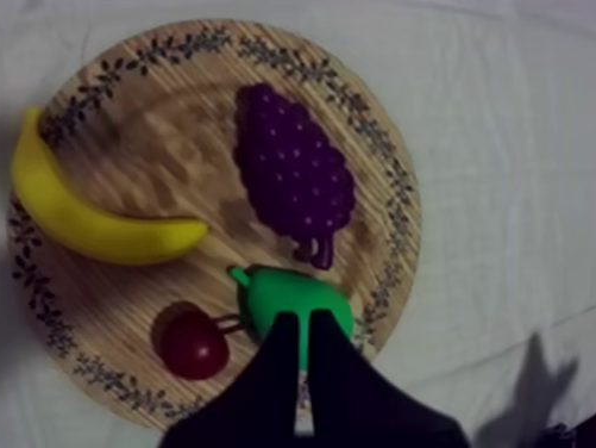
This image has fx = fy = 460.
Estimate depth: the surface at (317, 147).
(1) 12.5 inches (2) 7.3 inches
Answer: 1
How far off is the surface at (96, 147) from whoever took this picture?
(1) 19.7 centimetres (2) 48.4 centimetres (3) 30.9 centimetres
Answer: 3
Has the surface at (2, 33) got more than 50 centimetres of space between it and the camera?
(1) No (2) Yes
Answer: 1
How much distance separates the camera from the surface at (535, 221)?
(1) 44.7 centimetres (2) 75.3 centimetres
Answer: 1
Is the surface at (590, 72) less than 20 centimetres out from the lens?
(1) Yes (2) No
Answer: 2
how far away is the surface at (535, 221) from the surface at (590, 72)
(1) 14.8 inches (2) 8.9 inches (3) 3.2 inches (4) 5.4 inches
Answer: 2
